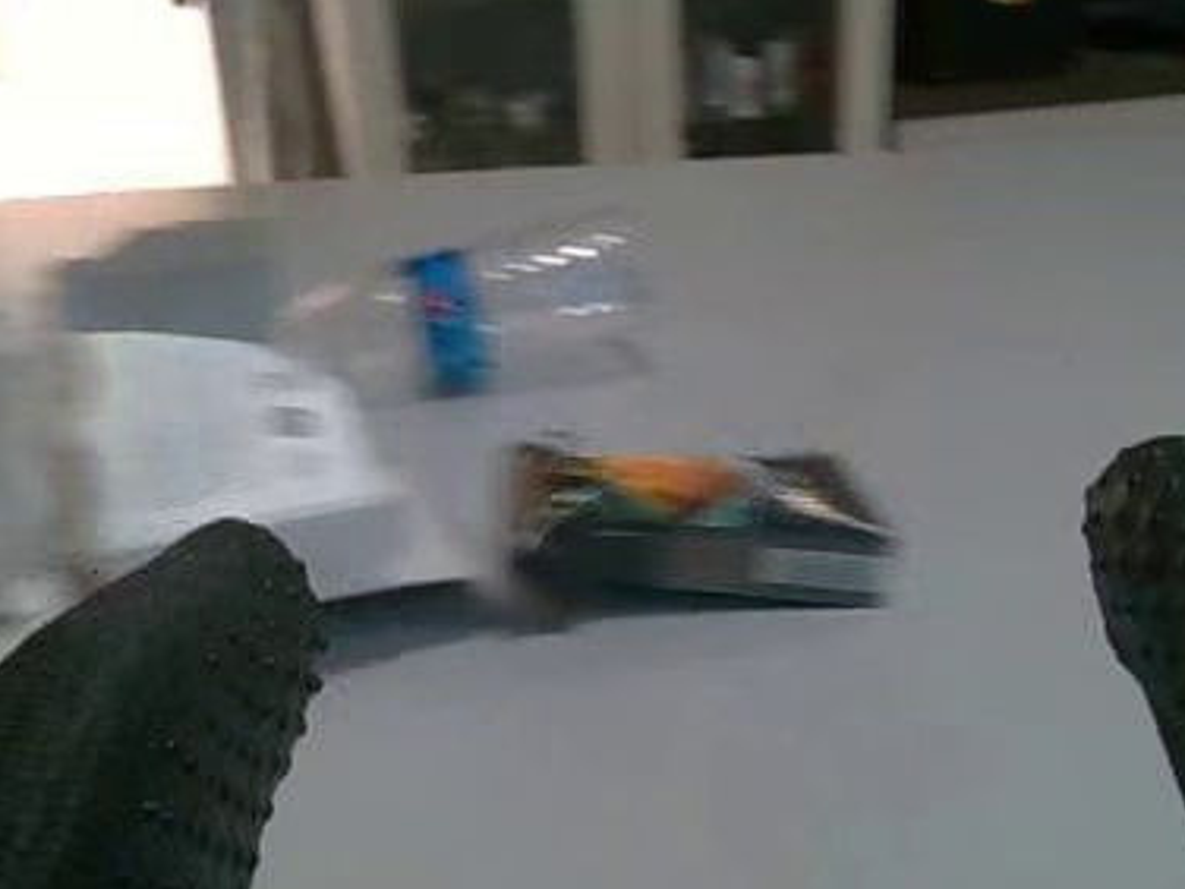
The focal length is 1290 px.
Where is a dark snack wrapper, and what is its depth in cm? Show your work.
Position in the image: (694, 524)
Endpoints: (508, 515), (889, 532)
Span in pixels = √((889 − 508)² + (532 − 515)²) = 381 px
Actual span ≈ 9.4 cm
Distance from the camera = focal length × actual span / span in pixels = 1290 × 9.4 / 381 = 31.8 cm
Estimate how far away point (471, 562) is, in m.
0.348
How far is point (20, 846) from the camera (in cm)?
6.1
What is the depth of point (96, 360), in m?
0.288
